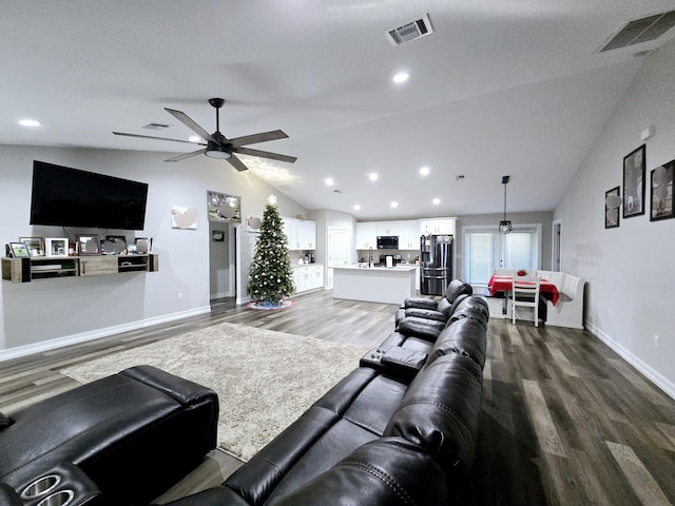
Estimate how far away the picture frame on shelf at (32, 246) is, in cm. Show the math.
Opposite edges: (18, 240), (44, 240)
True size ≈ 33.3 cm
Size in pixels = 44 − 18 = 26 px
Focal length ≈ 290 px
Distance = focal length × true size ÷ size in pixels = 290 × 33.3 ÷ 26 = 371.4 cm
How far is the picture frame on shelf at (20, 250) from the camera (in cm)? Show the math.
Opposite edges: (10, 250), (29, 250)
True size ≈ 24.5 cm
Size in pixels = 29 − 10 = 19 px
Distance = focal length × true size ÷ size in pixels = 290 × 24.5 ÷ 19 = 373.9 cm
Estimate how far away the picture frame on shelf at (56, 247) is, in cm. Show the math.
Opposite edges: (45, 247), (68, 247)
True size ≈ 32.5 cm
Size in pixels = 68 − 45 = 23 px
Distance = focal length × true size ÷ size in pixels = 290 × 32.5 ÷ 23 = 409.8 cm
